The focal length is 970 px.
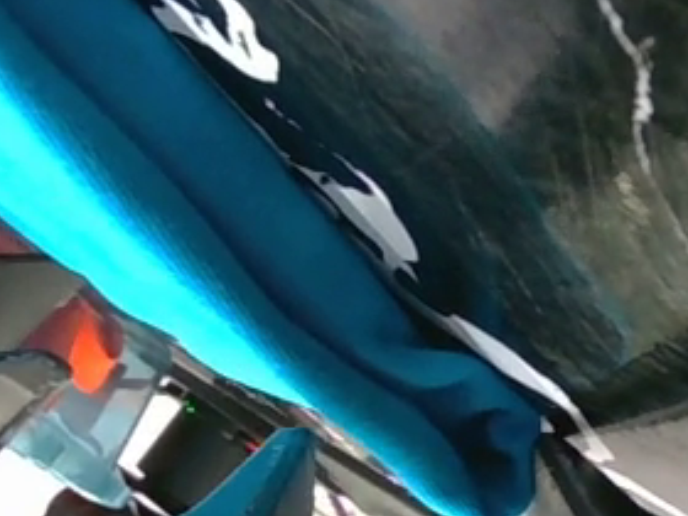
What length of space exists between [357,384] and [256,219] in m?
0.03

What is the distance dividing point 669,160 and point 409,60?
2.3 centimetres

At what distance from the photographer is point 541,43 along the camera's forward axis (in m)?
0.06

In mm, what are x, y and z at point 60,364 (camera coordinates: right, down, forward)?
(-91, 35, 317)

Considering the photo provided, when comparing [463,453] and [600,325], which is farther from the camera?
[463,453]

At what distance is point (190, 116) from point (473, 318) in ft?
0.14

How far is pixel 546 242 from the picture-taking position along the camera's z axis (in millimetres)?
85

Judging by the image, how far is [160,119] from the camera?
0.11 meters

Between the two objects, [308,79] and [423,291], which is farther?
[423,291]

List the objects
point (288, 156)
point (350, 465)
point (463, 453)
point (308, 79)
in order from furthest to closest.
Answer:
point (350, 465)
point (463, 453)
point (288, 156)
point (308, 79)

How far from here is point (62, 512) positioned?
584mm

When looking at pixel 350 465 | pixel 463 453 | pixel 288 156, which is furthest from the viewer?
pixel 350 465

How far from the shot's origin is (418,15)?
0.224 feet

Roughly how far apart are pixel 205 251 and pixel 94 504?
0.52 meters

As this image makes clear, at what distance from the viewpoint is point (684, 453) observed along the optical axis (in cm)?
10.9

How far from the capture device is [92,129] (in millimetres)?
100

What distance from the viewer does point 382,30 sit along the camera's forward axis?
7.4 centimetres

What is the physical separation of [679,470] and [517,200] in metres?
0.05

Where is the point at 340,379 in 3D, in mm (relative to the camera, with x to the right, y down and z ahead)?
(0, 15, 122)

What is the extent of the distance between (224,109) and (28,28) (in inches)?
0.88

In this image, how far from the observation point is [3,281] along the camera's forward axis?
0.37 m

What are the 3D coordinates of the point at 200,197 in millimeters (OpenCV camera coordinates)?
(-16, -7, 110)

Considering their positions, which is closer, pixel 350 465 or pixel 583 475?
pixel 583 475
